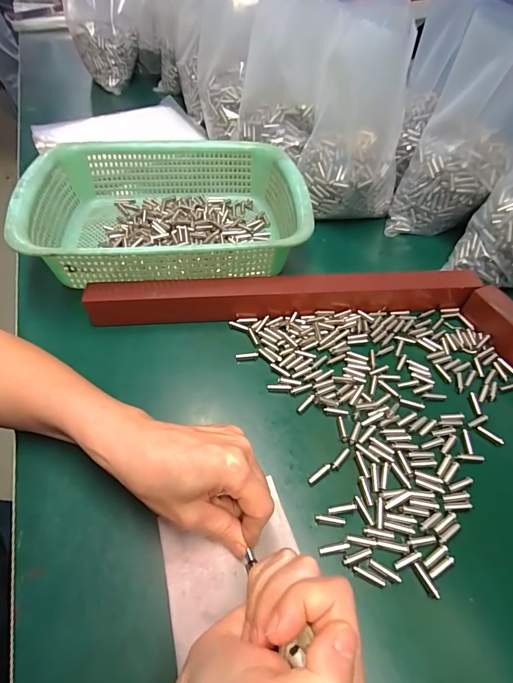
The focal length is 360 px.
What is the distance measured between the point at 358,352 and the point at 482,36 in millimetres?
345

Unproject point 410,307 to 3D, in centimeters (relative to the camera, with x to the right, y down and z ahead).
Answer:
(16.8, -3.9, 39.4)

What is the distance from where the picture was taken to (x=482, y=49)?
1.151ft

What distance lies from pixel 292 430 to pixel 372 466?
69 millimetres

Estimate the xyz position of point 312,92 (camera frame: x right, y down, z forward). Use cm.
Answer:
(7.1, -31.6, 44.5)

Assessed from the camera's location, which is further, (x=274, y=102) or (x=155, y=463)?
(x=274, y=102)

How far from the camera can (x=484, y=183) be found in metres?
0.404

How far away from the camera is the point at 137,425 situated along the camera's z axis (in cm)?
24.3

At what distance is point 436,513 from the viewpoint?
0.883 ft

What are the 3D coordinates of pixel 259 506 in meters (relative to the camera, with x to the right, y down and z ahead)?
(0.002, 0.101, 0.229)

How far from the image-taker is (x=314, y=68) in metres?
0.431

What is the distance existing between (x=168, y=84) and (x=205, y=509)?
0.822 metres

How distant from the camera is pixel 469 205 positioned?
42.7 centimetres

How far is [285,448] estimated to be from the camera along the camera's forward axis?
0.989 ft

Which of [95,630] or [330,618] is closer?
[330,618]

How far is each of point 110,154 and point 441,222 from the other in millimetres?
429

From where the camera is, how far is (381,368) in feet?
1.130

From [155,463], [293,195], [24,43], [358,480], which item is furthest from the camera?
[24,43]

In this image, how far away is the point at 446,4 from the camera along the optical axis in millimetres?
403

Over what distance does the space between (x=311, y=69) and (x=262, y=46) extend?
0.075 m

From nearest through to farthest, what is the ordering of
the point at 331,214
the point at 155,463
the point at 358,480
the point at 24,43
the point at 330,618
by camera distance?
the point at 330,618 → the point at 155,463 → the point at 358,480 → the point at 331,214 → the point at 24,43

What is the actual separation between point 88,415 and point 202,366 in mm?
124

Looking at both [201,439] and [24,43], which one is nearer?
[201,439]
